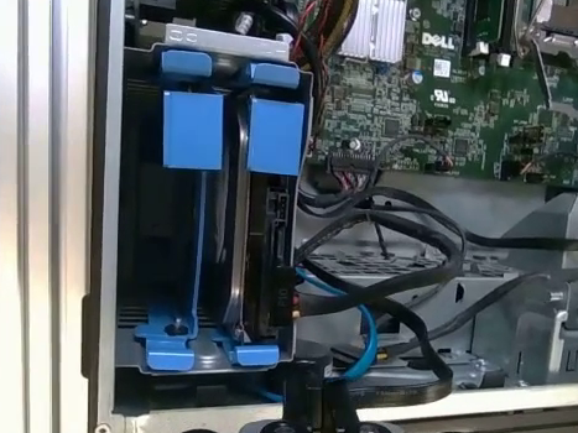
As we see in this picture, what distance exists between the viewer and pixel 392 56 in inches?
13.11

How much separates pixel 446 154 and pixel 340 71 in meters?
0.091

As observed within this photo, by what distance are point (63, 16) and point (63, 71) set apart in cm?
3.3

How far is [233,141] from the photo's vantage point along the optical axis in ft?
0.612

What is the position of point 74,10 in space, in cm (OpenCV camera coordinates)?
(-13.2, -12.7, 30.6)

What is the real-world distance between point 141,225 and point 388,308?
0.521 ft

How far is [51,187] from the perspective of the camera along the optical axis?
0.304 meters

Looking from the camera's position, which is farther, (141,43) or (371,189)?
(371,189)

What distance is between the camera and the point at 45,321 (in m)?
0.305

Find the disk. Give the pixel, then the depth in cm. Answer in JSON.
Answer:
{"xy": [275, 238], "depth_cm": 18.8}

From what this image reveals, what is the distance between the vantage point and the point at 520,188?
15.49 inches

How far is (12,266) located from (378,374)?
0.232 metres

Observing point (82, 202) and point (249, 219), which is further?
point (82, 202)

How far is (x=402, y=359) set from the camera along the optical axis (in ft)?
0.783

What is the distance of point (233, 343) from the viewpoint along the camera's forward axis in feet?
0.635

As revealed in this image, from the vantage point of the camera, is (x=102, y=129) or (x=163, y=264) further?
(x=163, y=264)

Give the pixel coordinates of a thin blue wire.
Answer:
(371, 339)

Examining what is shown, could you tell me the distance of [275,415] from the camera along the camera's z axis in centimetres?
17.3

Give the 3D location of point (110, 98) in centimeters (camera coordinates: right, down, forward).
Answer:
(-5.5, -3.6, 15.1)
